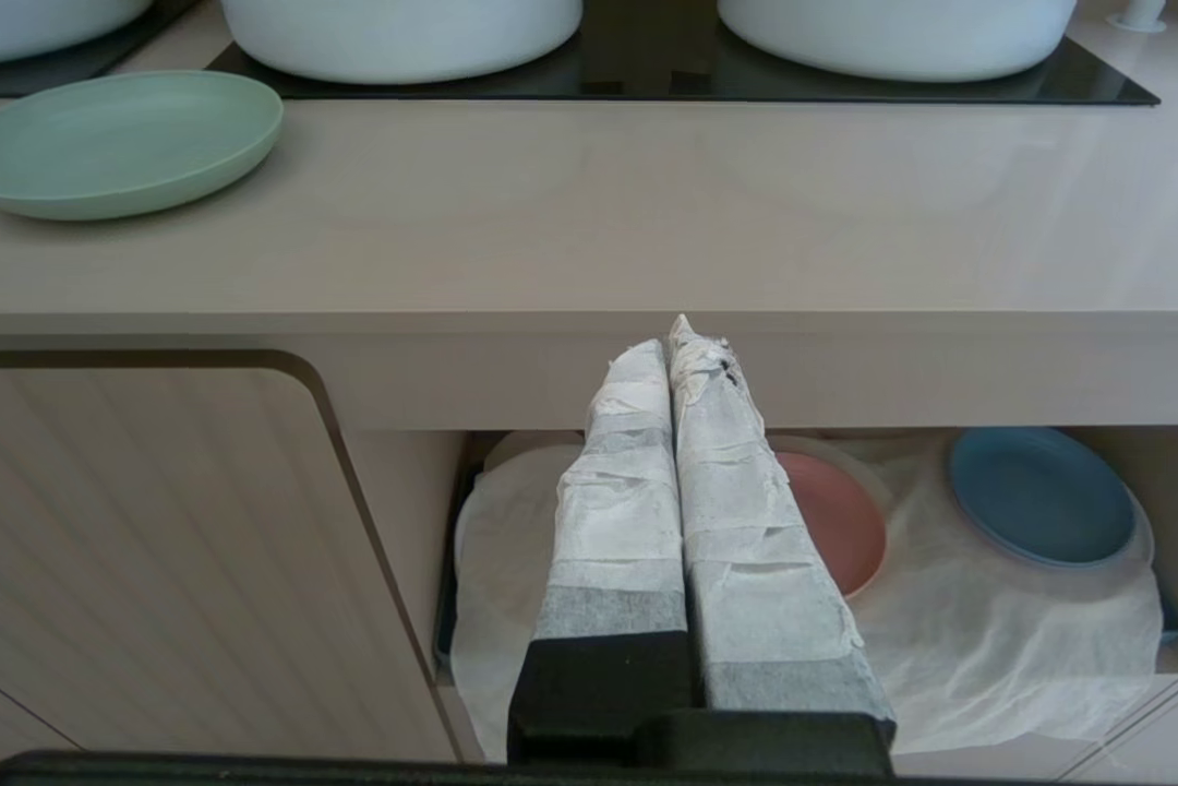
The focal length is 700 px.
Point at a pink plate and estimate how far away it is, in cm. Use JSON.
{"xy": [837, 520], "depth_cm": 78.5}
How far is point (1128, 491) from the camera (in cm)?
78.6
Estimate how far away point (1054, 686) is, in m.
0.74
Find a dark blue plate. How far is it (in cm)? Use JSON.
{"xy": [1037, 496], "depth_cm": 80.7}
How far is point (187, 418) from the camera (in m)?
0.41
